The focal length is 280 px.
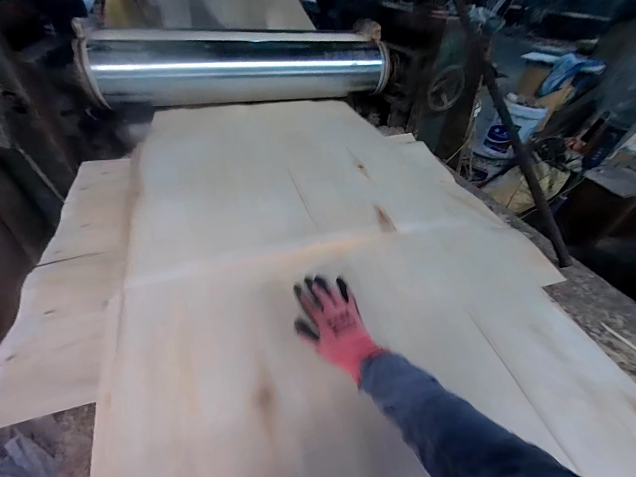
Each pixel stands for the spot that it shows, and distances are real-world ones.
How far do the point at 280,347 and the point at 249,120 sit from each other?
966 mm

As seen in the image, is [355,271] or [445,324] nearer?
[445,324]

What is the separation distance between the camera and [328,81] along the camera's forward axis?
3.922 ft

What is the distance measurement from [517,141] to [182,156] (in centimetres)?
215.1

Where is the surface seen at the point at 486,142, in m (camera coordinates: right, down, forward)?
(1.295, -0.738, 2.187)

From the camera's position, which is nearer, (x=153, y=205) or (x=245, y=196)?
(x=153, y=205)

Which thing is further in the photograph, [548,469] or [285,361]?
[285,361]

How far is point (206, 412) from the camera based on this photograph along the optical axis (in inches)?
16.34

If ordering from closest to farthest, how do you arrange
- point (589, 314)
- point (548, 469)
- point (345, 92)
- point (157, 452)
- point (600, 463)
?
1. point (548, 469)
2. point (157, 452)
3. point (600, 463)
4. point (589, 314)
5. point (345, 92)

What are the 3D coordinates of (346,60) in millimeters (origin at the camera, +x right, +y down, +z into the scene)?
(116, -735, 1171)

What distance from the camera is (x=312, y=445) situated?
0.401m

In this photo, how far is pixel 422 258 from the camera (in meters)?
0.635

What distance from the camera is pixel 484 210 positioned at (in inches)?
35.53

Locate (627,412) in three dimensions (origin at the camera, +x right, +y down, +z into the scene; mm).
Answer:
(509, 287, 467)

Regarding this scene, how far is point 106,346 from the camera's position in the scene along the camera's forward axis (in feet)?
1.580

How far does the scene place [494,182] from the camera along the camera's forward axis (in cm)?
222.1

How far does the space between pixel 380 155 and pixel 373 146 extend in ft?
0.170

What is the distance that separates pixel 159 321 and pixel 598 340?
900 mm

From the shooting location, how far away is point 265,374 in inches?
17.46

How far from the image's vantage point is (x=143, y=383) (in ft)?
1.435

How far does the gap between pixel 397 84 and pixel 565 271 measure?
40.93 inches

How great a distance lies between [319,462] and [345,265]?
0.351 m

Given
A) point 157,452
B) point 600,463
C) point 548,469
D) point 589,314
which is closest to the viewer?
point 548,469
